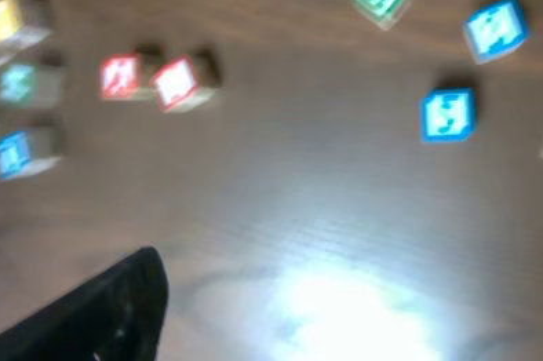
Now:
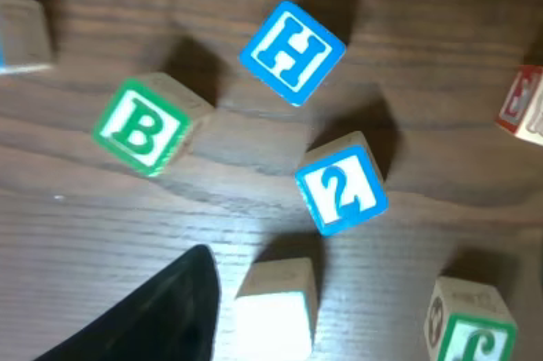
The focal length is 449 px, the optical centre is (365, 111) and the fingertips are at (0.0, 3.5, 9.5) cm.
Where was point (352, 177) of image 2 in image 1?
[501, 24]
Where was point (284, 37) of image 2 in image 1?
out of view
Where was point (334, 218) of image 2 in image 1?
[486, 50]
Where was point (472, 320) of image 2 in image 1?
out of view
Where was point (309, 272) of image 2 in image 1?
[468, 95]
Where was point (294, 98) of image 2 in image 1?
out of view
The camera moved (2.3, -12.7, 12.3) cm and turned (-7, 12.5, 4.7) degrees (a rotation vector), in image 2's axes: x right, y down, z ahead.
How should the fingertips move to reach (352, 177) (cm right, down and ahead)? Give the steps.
In image 1: (501, 24)
Lens distortion: small
Without the rotation = (501, 24) rotated by (7, -12.5, -4.7) degrees = (392, -37)
Parallax in y = -37 - 177 = -214 px
Pixels from centre = -37 - 111 = -148 px
Depth = (focal length · move down - pixels from centre · move ahead) / parallax = (449 · (-12.7) - (-148) · 12.3) / (-214) = (-5702.3 - (-1820.4)) / (-214) = -3881.9 / (-214) = 18.1 cm
Right of the camera = (x - centre x) · depth / focal length = (352 - 365) · 18.1 / 449 = -0.5 cm
Down from the camera = (y - centre y) · depth / focal length = (177 - 111) · 18.1 / 449 = 2.7 cm
Offset = (right, down, depth) - fingertips = (-0.5, 2.7, 18.1) - (0.0, 3.5, 9.5) = (-0.5, -0.8, 8.6) cm
Between the fingers? no
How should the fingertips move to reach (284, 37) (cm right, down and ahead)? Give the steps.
In image 1: out of view, so can't triangulate
Depth by eye ≈ 16.7 cm
Right of the camera = (x - centre x) · depth / focal length = (284 - 365) · 16.7 / 449 = -3.0 cm
Down from the camera = (y - centre y) · depth / focal length = (37 - 111) · 16.7 / 449 = -2.8 cm
Offset = (right, down, depth) - fingertips = (-3.0, -2.8, 16.7) - (0.0, 3.5, 9.5) = (-3.0, -6.3, 7.2) cm
Between the fingers? no
